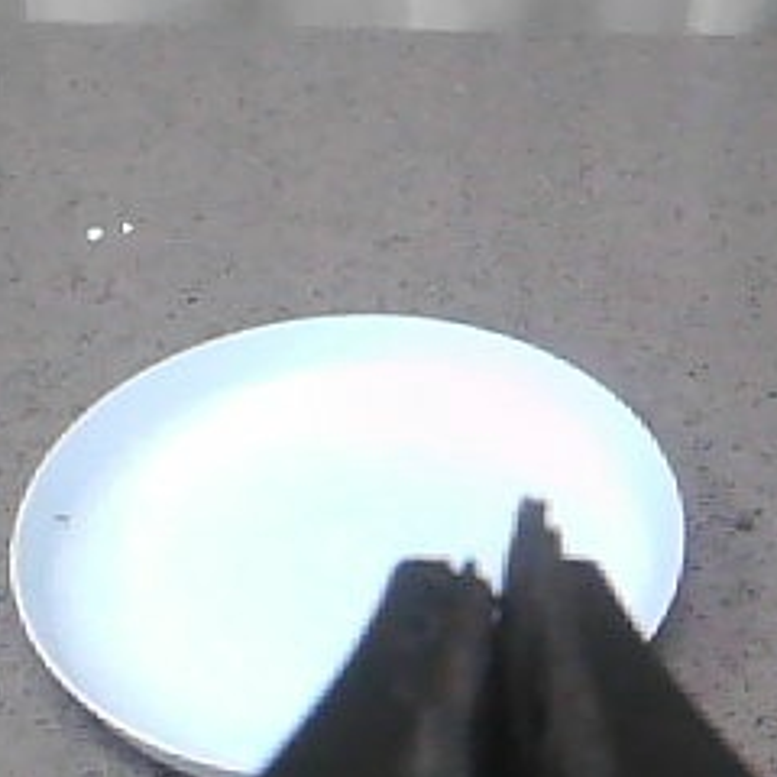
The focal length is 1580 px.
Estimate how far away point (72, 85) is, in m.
0.684
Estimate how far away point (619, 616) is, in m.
0.108
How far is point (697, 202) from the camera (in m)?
0.618
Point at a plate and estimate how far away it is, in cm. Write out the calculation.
Position in the image: (212, 529)
Edges: (30, 631), (637, 414)
Size in the image = √((637 - 30)² + (631 - 414)²) = 645 px
Real size ≈ 18.2 cm
Distance from the camera = focal length · real size / size in the image = 1580 · 18.2 / 645 = 44.6 cm
